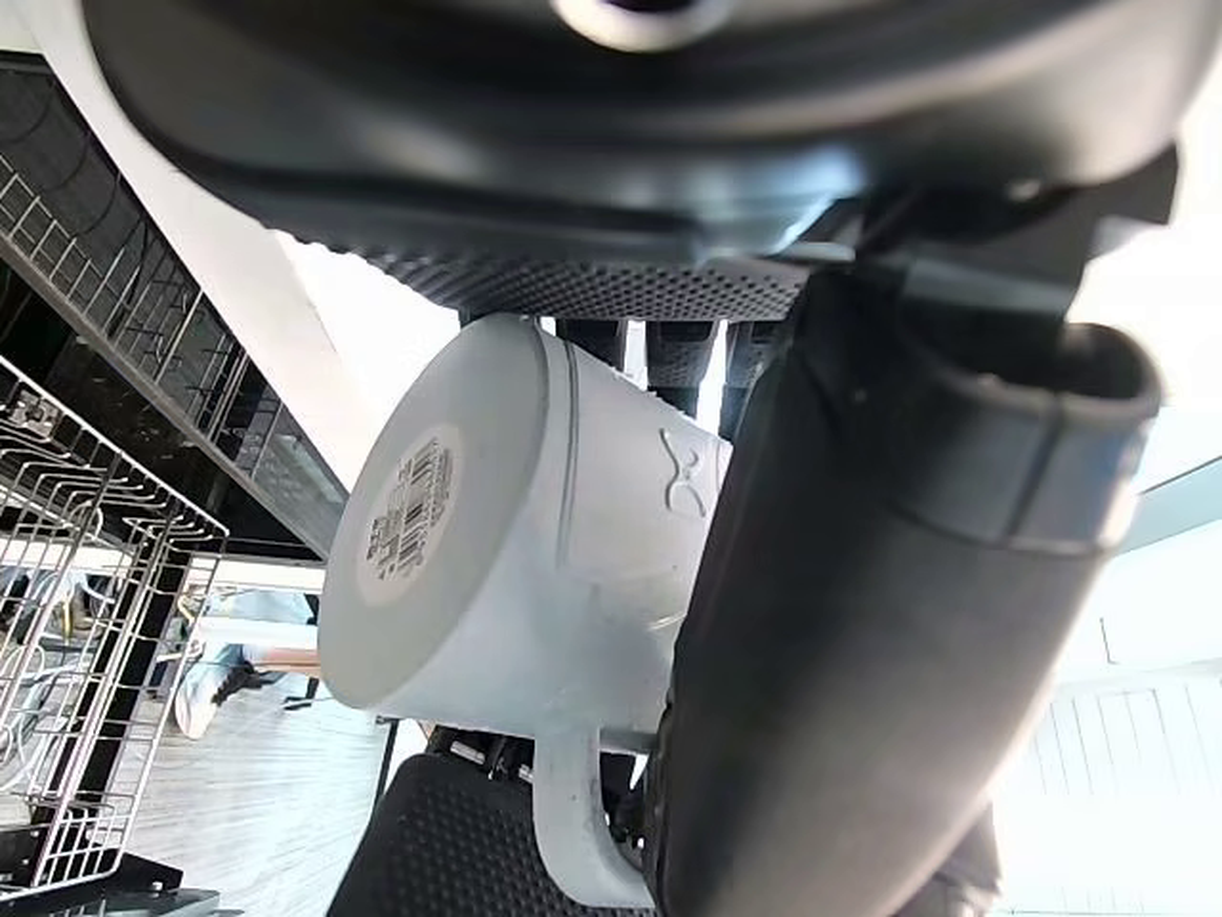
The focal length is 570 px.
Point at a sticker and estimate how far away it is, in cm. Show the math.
Location: (413, 511)
Edges: (377, 596), (448, 429)
Span in pixels = √((448 - 377)² + (596 - 429)²) = 181 px
Real span ≈ 2.9 cm
Distance from the camera = focal length · real span / span in pixels = 570 · 2.9 / 181 = 9.1 cm
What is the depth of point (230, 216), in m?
0.184
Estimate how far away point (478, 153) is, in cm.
4.5
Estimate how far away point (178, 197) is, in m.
0.180
